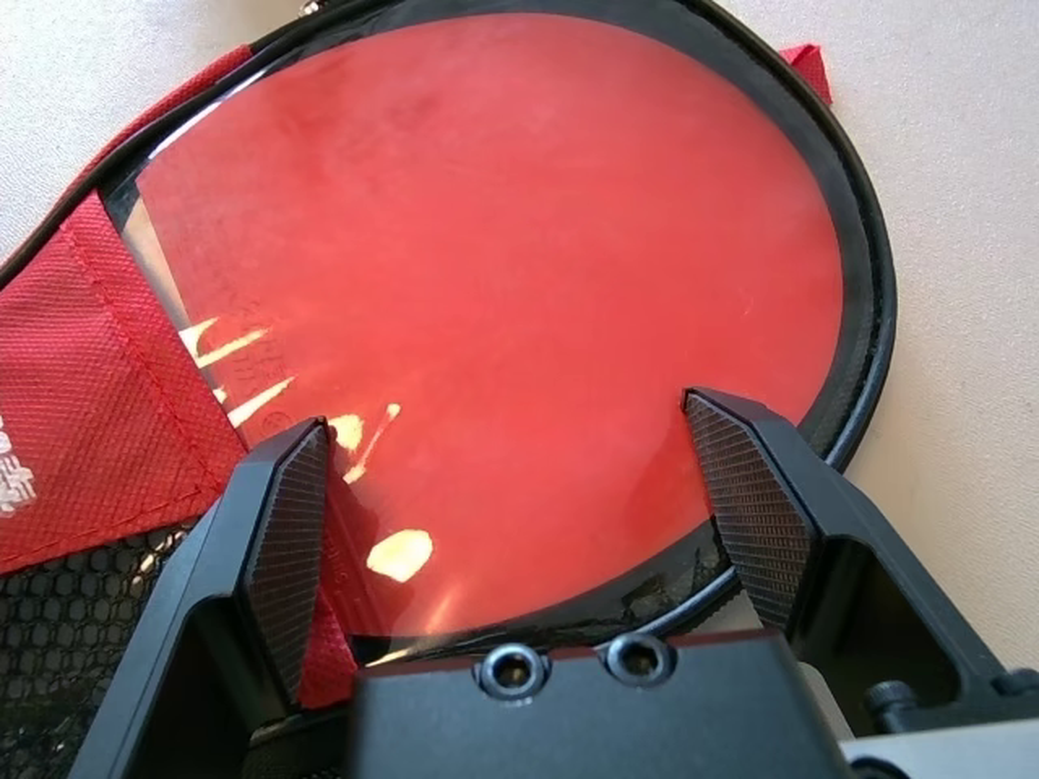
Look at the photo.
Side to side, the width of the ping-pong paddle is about 137 mm.
